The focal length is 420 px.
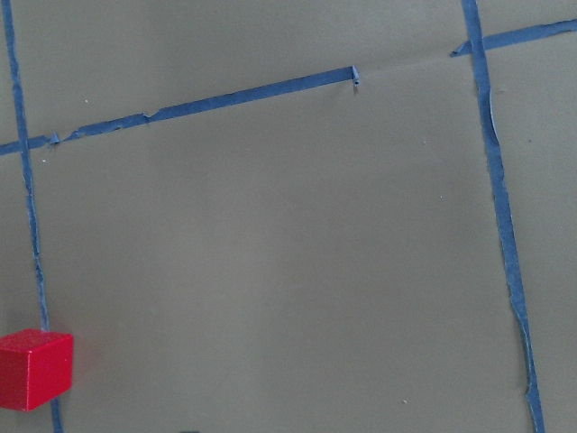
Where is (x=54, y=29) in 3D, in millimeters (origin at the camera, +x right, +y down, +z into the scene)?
(-216, -171, 381)

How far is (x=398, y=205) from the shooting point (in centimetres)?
31.8

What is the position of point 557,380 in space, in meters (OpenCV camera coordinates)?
(0.191, 0.117, 0.295)

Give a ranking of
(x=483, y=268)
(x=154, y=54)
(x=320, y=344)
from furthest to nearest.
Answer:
(x=154, y=54) > (x=320, y=344) > (x=483, y=268)

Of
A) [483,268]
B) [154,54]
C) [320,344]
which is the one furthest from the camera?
[154,54]

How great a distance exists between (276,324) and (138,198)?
160mm

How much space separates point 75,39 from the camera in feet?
1.235

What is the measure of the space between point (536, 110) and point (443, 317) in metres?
0.164

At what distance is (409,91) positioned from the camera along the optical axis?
31.7cm

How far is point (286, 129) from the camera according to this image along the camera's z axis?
0.336m

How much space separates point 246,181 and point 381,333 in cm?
16.0

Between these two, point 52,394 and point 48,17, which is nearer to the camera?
point 52,394

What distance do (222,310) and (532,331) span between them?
0.235m

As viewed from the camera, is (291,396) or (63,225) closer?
(291,396)

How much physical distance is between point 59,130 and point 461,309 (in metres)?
0.373

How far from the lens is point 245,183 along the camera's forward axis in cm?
34.3

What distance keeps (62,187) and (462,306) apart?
13.89 inches

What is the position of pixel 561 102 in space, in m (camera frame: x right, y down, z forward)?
(0.194, -0.080, 0.296)

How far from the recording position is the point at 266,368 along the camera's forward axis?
1.109ft

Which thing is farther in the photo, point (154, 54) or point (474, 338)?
point (154, 54)

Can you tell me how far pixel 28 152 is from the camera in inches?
15.16

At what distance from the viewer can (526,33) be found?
0.988 feet

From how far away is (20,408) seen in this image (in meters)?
0.325
